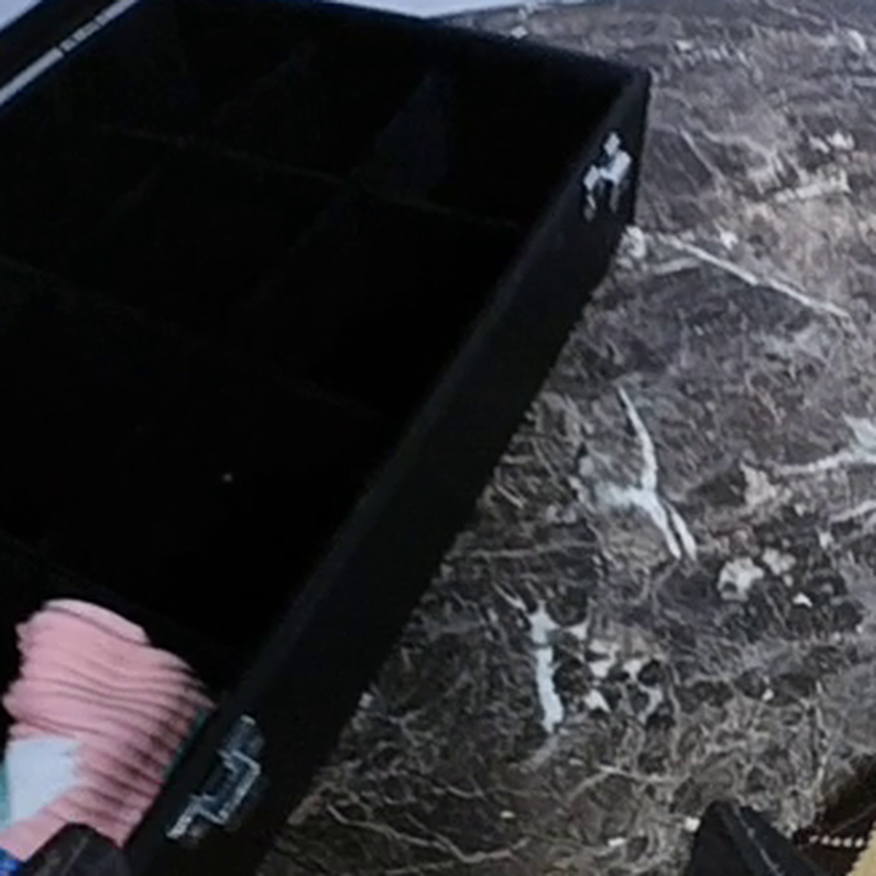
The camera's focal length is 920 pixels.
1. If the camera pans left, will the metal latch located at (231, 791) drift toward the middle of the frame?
yes
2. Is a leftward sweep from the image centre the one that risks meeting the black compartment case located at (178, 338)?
yes
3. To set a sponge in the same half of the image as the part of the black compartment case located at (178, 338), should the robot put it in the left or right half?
left
